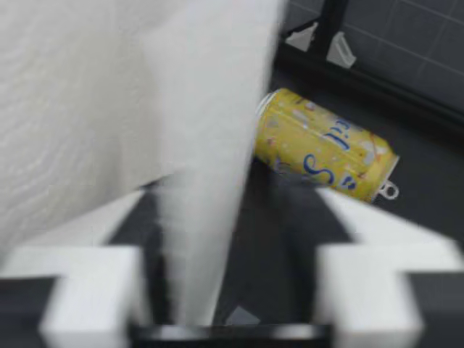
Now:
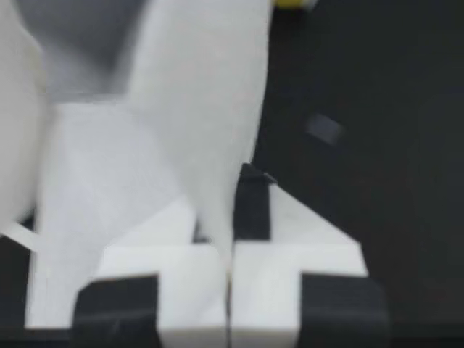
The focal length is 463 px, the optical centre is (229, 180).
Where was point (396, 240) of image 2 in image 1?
out of view
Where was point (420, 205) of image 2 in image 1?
out of view
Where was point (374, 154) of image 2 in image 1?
out of view
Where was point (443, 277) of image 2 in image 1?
out of view
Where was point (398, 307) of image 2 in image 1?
out of view
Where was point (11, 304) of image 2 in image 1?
out of view
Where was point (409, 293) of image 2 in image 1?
out of view
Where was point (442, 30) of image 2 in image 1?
out of view
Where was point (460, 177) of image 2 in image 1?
out of view
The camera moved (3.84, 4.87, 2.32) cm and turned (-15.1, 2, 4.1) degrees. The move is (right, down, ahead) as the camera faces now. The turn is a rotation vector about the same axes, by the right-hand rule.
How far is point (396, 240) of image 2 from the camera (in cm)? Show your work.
In image 1: out of view, so can't triangulate
Depth by eye ≈ 28.9 cm
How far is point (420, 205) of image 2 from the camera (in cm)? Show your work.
In image 1: out of view, so can't triangulate
Depth by eye ≈ 30.3 cm
